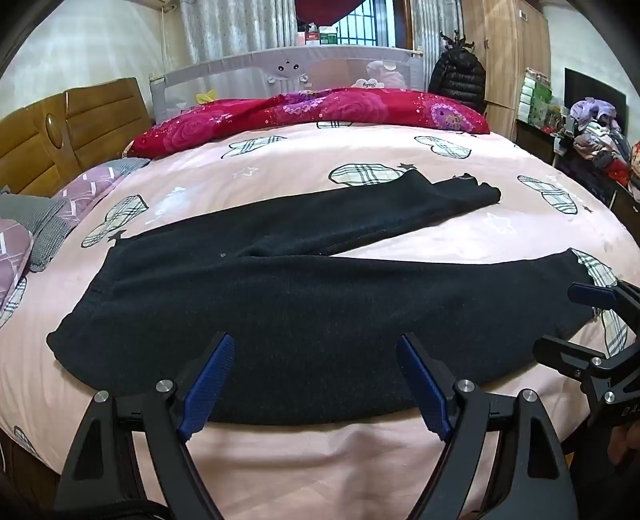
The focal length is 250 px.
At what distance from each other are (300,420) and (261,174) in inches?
17.96

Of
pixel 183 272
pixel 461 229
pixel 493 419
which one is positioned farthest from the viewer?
pixel 461 229

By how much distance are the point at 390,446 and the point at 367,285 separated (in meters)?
0.14

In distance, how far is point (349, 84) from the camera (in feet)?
4.41

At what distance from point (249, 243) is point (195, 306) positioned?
102mm

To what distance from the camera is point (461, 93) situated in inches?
59.79

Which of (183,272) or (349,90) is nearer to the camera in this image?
(183,272)

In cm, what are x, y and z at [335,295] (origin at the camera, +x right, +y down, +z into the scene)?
(1.7, 2.2, 20.7)

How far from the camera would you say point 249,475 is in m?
0.12

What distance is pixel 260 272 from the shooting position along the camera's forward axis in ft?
0.76

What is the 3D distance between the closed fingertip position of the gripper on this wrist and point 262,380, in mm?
61

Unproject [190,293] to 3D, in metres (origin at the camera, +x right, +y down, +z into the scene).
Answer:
(-0.123, 0.024, 0.220)

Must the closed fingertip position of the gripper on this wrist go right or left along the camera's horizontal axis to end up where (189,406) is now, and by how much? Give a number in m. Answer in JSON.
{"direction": "left", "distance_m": 0.040}

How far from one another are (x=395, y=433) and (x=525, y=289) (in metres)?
0.20

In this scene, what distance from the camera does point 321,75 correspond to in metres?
1.28

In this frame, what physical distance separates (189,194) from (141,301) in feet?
0.98

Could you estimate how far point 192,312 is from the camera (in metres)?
0.20

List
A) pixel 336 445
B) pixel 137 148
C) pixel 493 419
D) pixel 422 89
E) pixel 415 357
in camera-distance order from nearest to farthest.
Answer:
pixel 493 419 < pixel 415 357 < pixel 336 445 < pixel 137 148 < pixel 422 89

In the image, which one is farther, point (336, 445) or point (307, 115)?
point (307, 115)

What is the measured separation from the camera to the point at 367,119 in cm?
78.2

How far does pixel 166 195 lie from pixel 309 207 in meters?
0.36

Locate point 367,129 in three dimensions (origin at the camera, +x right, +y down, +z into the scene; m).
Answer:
(0.178, -0.471, 0.723)

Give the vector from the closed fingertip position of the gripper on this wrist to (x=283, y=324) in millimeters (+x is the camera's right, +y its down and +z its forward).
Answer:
(-24, 9, 59)

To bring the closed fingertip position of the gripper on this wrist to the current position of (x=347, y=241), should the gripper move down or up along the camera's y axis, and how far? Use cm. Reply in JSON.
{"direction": "up", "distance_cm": 6.5}

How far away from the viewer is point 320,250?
263 millimetres

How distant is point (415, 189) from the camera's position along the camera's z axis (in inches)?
12.77

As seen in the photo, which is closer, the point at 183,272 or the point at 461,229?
the point at 183,272
